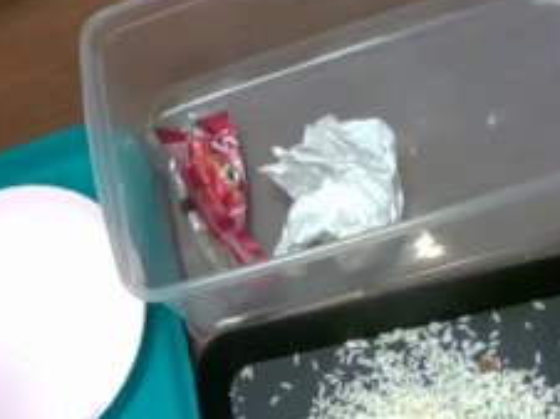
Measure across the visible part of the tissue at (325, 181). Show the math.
True size ≈ 6.6 cm
Edge pixels: (283, 188), (394, 171)
Apparent size = sqrt((394 - 283)^2 + (188 - 171)^2) = 112 px
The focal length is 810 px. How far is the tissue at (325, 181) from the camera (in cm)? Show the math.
Depth = focal length * true size / apparent size = 810 * 6.6 / 112 = 47.7 cm
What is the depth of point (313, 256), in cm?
38.7
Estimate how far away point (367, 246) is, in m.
0.39
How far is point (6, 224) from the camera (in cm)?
54.9
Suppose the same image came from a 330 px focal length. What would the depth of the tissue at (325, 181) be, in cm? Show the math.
Depth = focal length * true size / apparent size = 330 * 6.6 / 112 = 19.4 cm
